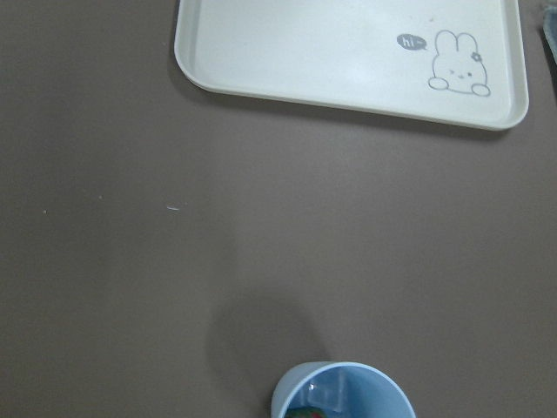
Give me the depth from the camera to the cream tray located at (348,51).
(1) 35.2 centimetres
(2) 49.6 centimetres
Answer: (1)
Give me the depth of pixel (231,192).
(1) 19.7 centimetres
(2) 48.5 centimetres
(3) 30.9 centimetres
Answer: (3)
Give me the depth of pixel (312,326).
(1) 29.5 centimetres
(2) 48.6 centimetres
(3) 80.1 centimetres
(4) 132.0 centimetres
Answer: (1)
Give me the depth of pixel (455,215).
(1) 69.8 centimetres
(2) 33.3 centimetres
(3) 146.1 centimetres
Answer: (2)
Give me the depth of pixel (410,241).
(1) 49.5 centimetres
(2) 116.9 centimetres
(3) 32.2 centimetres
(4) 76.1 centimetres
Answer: (3)
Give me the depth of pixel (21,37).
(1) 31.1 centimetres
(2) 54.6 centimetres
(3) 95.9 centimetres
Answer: (1)
